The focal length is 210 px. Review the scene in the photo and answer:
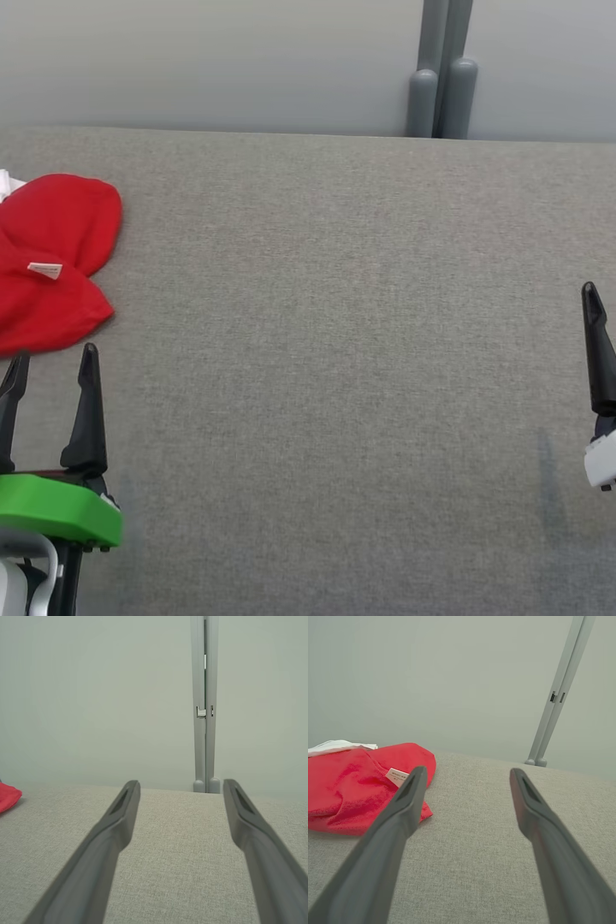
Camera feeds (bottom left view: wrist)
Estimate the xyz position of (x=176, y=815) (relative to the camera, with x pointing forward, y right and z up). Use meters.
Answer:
(0.367, 0.039, -0.080)

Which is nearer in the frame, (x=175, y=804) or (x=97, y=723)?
(x=175, y=804)

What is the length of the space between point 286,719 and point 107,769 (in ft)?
2.112

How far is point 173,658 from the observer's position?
0.606m

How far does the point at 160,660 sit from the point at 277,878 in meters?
0.666

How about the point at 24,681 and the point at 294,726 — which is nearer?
the point at 294,726

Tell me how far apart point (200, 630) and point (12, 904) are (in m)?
0.685

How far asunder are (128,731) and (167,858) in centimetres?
54.2

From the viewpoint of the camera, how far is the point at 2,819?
0.413 m

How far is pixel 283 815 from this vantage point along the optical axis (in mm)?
340

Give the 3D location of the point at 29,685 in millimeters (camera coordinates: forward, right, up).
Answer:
(785, -445, 302)

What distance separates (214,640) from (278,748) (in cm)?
37.5

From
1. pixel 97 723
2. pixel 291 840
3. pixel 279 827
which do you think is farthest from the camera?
pixel 97 723

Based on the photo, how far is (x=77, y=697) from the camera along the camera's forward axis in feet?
2.455

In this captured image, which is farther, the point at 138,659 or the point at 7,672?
the point at 7,672

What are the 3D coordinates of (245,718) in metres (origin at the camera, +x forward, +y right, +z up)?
(0.626, 0.284, 0.159)

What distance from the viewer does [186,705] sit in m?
0.650

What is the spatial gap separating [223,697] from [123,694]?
319mm

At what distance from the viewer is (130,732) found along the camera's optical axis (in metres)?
0.745

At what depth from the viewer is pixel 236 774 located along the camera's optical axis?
0.707m

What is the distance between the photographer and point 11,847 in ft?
1.104

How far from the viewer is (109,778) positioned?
2.810 feet

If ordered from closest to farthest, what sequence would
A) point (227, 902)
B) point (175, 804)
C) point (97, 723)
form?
1. point (227, 902)
2. point (175, 804)
3. point (97, 723)
